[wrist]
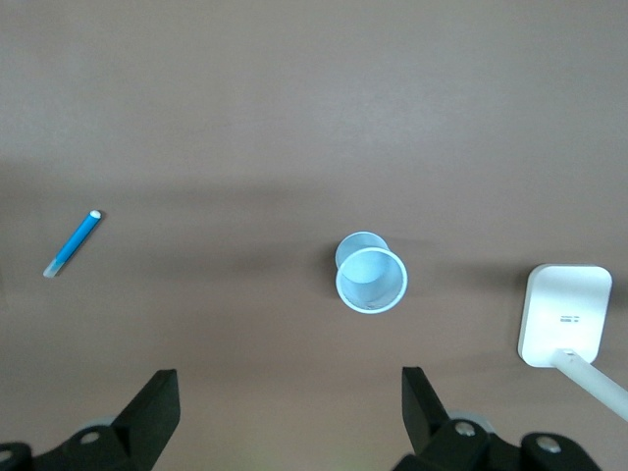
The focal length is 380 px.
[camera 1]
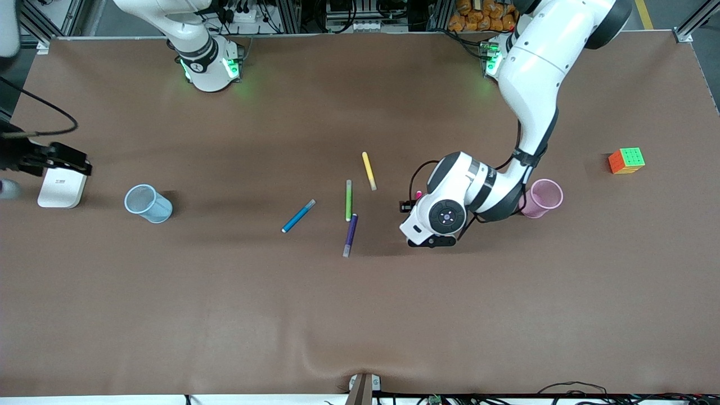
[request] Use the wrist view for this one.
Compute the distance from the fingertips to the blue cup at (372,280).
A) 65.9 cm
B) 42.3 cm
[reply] B) 42.3 cm
